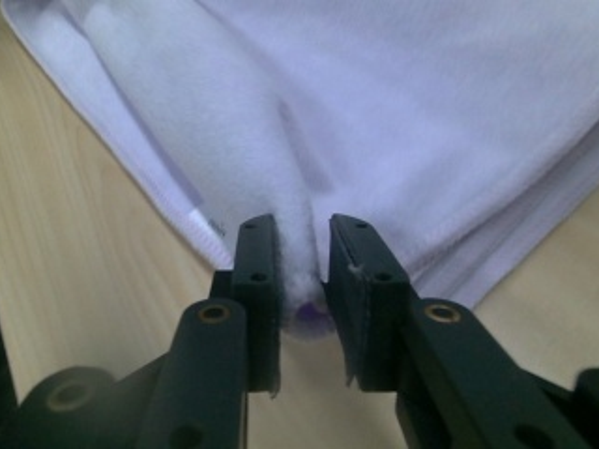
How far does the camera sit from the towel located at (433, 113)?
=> Its depth is about 165 mm.
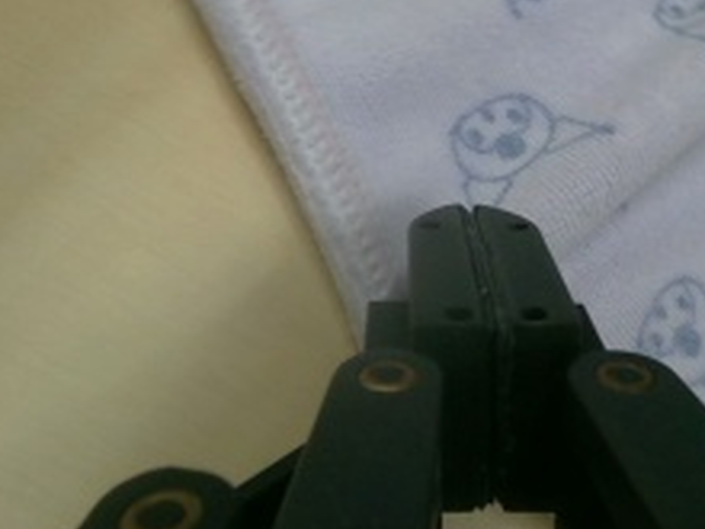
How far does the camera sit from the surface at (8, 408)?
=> Its depth is about 125 mm.
